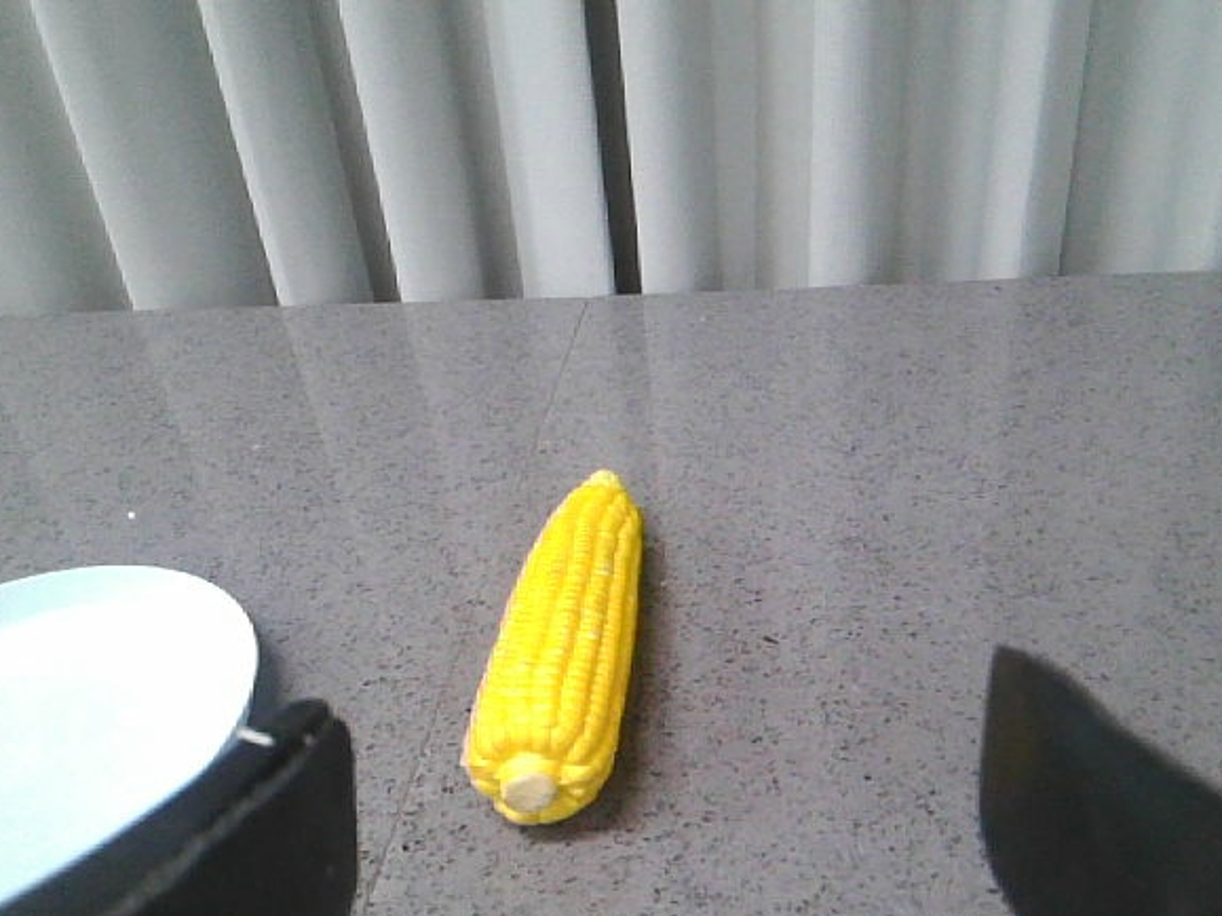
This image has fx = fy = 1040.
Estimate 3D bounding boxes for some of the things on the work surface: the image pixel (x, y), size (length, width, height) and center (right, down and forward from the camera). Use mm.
- yellow corn cob: [541, 739], [158, 44, 49], [-10, 64, 377] mm

